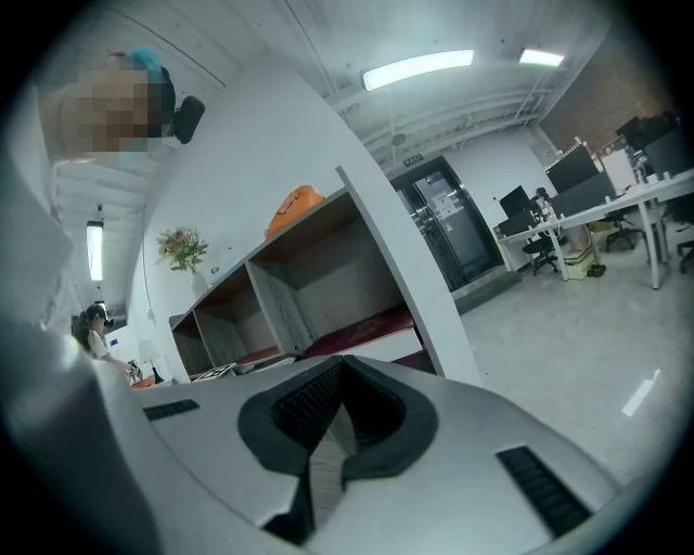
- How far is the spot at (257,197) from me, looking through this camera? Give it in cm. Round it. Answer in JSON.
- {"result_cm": 48}
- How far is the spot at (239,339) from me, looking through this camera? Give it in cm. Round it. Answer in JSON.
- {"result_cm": 50}
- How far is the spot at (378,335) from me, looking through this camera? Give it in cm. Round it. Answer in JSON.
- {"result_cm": 23}
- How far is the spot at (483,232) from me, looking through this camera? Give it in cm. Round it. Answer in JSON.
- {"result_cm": 240}
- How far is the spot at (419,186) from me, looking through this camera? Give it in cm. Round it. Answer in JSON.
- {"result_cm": 278}
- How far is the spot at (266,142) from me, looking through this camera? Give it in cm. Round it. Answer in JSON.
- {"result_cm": 48}
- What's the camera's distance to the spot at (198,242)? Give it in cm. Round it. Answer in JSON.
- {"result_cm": 49}
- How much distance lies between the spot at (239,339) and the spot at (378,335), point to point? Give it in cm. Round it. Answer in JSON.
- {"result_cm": 52}
